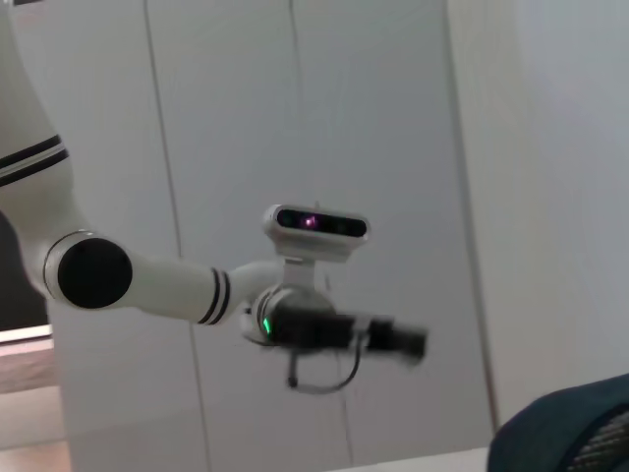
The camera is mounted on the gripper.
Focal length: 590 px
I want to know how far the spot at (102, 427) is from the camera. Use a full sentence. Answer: In camera coordinates, the spot at (102, 427) has a depth of 1.62 meters.
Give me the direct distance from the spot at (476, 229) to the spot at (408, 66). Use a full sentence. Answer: The Euclidean distance from the spot at (476, 229) to the spot at (408, 66) measures 0.42 meters.
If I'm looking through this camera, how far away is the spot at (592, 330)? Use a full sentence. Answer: The range from the camera to the spot at (592, 330) is 0.93 meters.
